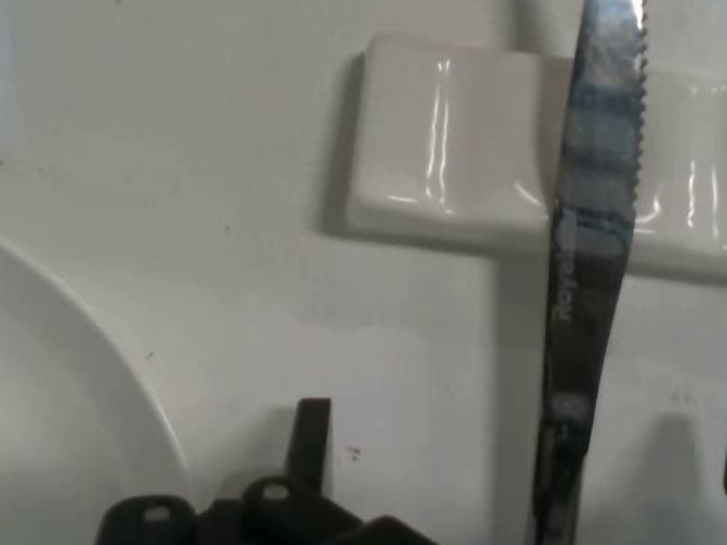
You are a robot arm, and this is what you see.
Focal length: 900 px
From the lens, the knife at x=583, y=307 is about 0.19 m away.
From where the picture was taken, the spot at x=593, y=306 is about 0.19 m away.
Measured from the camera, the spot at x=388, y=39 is 0.19 m away.
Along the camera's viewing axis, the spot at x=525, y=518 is 0.20 m out.
